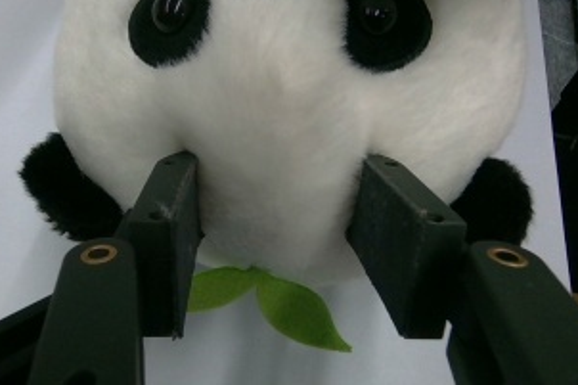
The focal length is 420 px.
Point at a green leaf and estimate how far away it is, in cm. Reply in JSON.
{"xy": [293, 307], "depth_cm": 15.3}
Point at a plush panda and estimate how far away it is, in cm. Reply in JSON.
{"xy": [286, 50], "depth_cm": 9.8}
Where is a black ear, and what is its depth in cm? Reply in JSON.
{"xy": [79, 207], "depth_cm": 11.8}
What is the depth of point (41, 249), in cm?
16.5
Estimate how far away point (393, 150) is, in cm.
9.2
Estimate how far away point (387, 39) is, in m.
0.087
